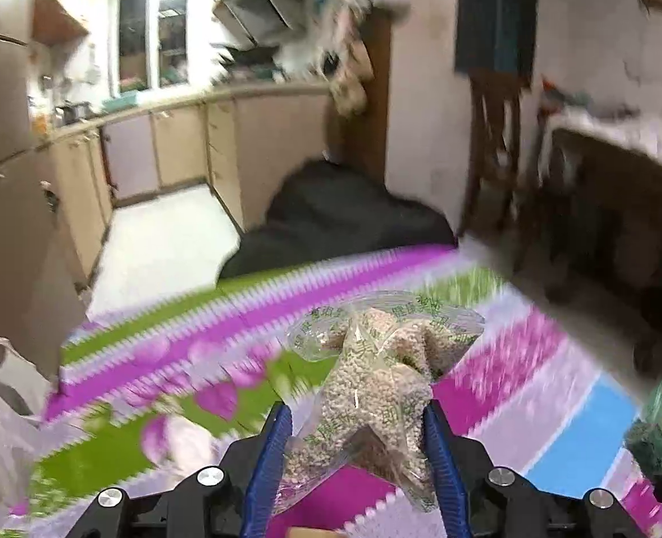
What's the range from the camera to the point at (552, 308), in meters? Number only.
1.239
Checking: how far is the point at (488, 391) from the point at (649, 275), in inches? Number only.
49.2
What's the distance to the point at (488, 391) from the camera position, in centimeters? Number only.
27.3
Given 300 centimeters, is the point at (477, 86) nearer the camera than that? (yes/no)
Yes
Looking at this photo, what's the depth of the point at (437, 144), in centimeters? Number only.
152.7
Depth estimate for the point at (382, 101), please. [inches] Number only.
52.2
